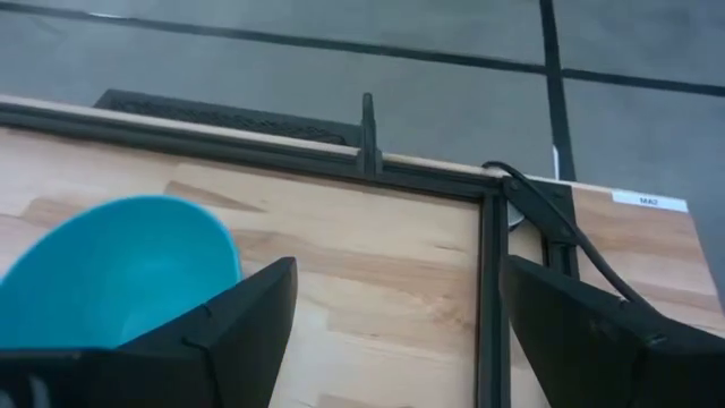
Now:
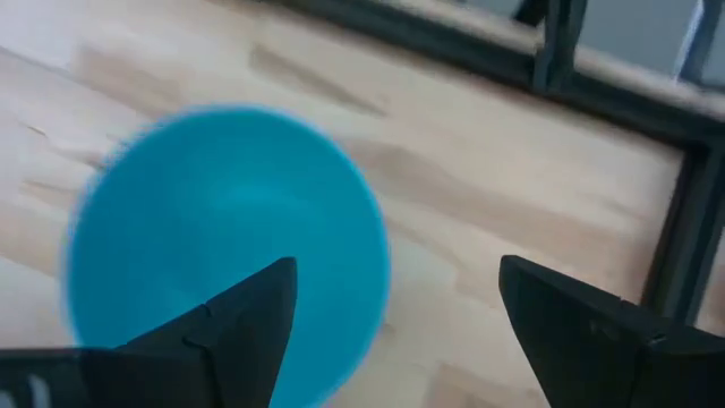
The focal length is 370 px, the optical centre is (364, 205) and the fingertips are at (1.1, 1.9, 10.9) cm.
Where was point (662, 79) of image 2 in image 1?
[446, 163]
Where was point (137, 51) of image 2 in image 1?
[79, 194]
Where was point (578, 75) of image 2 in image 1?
[387, 163]
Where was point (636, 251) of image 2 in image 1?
[463, 275]
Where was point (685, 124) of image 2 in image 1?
[467, 185]
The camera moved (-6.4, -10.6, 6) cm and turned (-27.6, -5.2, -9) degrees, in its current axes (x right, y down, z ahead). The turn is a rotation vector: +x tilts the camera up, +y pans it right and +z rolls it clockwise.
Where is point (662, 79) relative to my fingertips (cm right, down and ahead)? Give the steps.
In image 1: (446, 163)
Lens distortion: small
With the camera's turn undone = (446, 163) rotated by (27.6, 5.2, 9) degrees = (525, -28)
Shift in x = 525 - 662 = -137 px
Pixels from centre = 525 - 364 = 161 px
Depth = (focal length * move right - pixels from centre * move ahead) / shift = (370 * (-6.4) - 161 * 6) / (-137) = (-2368 - 966) / (-137) = -3334 / (-137) = 24.3 cm
Right of the camera: about 19.8 cm
Down from the camera: about -8.4 cm
From the fingertips = (right, down, depth) - fingertips = (19.8, -8.4, 24.3) - (1.1, 1.9, 10.9) = (18.7, -10.3, 13.4) cm
Is that point where the fingertips would close? no
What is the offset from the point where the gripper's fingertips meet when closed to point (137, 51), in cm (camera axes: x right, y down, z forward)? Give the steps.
In image 1: (79, 194)
Lens distortion: small
With the camera's turn undone = (79, 194) rotated by (27.6, 5.2, 9) degrees = (107, -45)
Shift in y = -45 - 51 = -96 px
Pixels from centre = -45 - 205 = -250 px
Depth = (focal length * move down - pixels from centre * move ahead) / shift = (370 * (-10.6) - (-250) * 6) / (-96) = (-3922 - (-1500)) / (-96) = -2422 / (-96) = 25.2 cm
Right of the camera: about -15.6 cm
Down from the camera: about -10.6 cm
From the fingertips = (right, down, depth) - fingertips = (-15.6, -10.6, 25.2) - (1.1, 1.9, 10.9) = (-16.7, -12.5, 14.3) cm
Is that point where the fingertips would close? no
